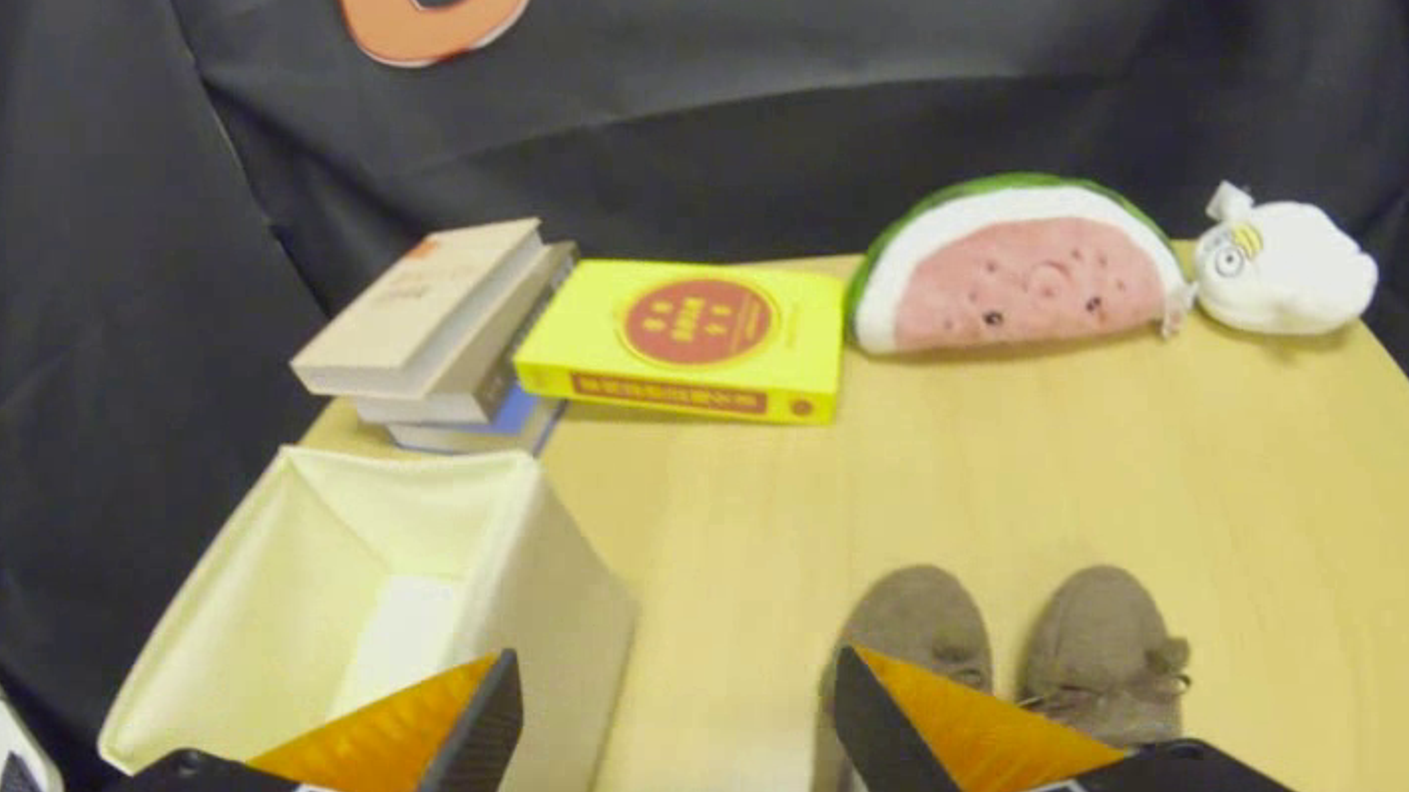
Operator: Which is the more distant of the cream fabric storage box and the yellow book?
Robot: The yellow book.
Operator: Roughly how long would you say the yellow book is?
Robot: 26.1cm.
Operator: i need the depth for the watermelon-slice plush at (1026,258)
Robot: 45.9cm.
